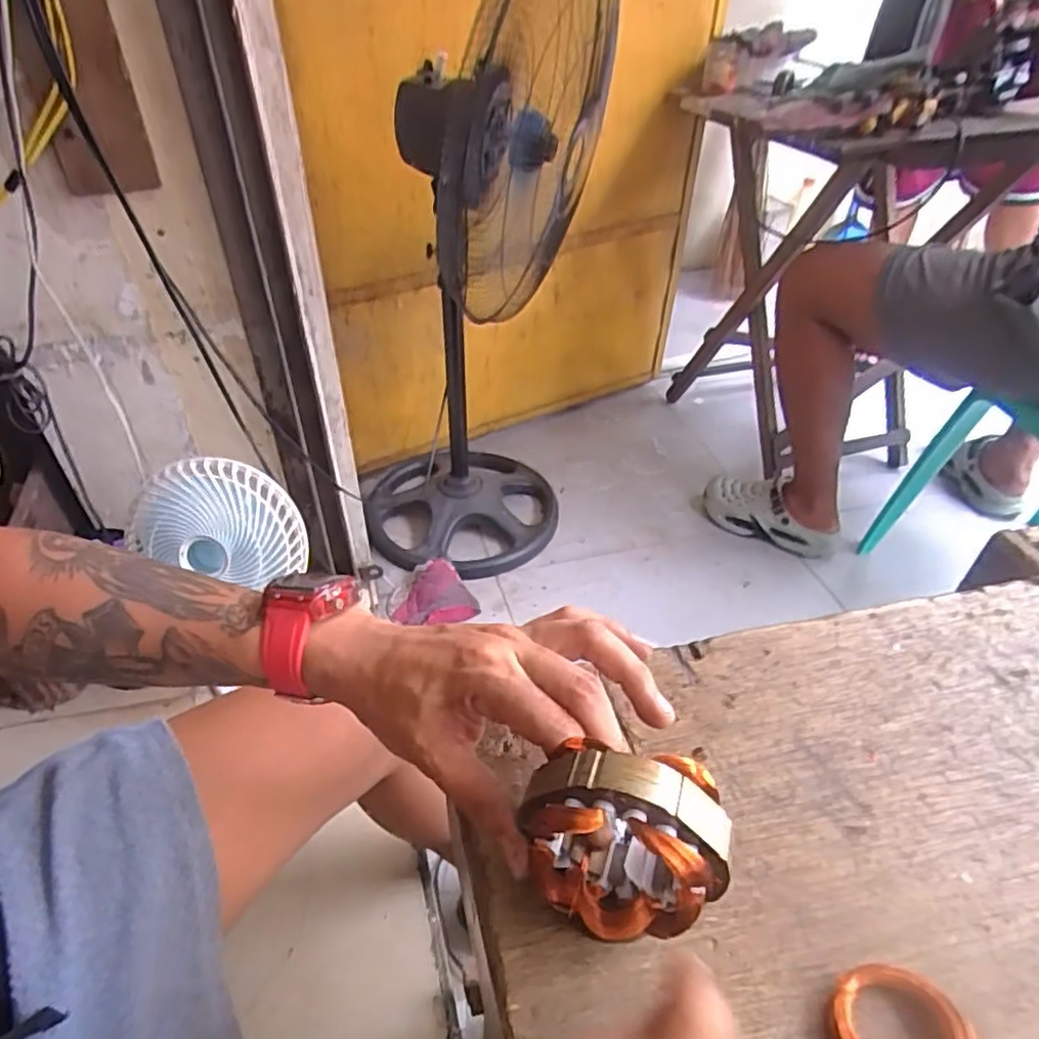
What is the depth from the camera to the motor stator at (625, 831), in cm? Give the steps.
Edges: (519, 829), (732, 829)
True size across the line of sight ≈ 7.7 cm
Size in pixels = 732 - 519 = 213 px
Focal length ≈ 670 px
Distance = focal length * true size / size in pixels = 670 * 7.7 / 213 = 24.2 cm
